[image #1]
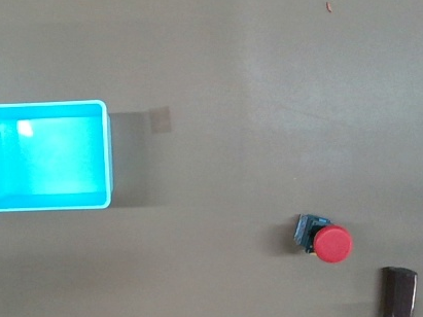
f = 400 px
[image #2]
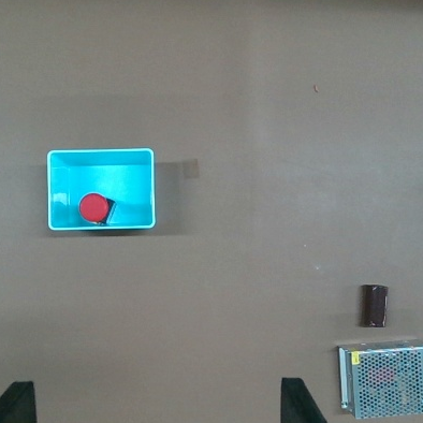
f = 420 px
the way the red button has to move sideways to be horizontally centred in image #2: right.
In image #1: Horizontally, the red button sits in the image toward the right.
